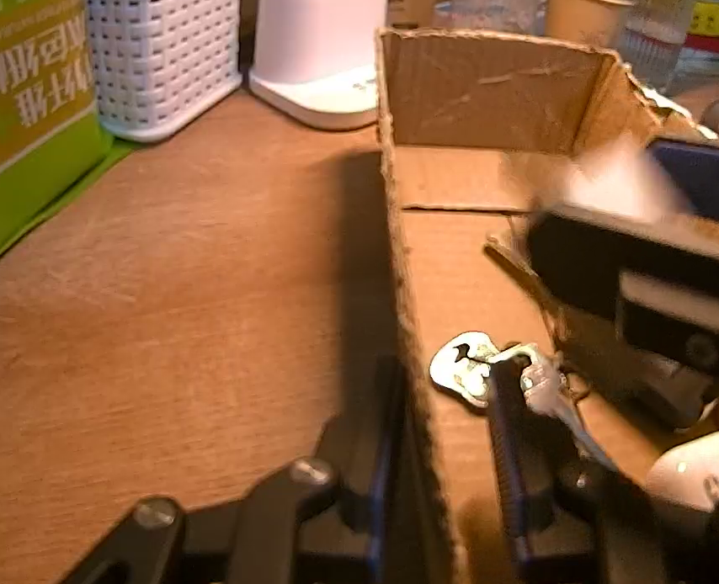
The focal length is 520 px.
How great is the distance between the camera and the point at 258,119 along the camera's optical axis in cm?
28.1

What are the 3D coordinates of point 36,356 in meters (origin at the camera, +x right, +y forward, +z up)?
(-0.120, 0.163, -0.026)

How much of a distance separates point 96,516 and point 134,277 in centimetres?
9.7

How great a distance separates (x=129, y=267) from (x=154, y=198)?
0.046 metres

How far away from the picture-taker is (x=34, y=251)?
198mm

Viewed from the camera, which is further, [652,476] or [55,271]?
[55,271]

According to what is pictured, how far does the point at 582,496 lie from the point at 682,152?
0.241ft

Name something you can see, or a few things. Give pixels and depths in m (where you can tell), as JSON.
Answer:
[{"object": "charger", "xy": [621, 188]}, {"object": "keys", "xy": [470, 365], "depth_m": 0.164}]

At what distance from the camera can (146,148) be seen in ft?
0.842

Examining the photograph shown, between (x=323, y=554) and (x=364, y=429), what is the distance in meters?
0.027

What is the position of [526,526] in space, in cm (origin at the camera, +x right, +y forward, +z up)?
(2.5, 7.2, -3.7)

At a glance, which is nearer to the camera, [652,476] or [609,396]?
[652,476]

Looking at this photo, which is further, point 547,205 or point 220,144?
point 220,144

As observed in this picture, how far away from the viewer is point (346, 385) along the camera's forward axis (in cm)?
16.6

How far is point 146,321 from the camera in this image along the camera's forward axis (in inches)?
7.04

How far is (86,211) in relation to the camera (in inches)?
8.58

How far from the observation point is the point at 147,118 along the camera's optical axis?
9.69 inches

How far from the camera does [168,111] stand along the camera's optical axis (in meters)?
0.252
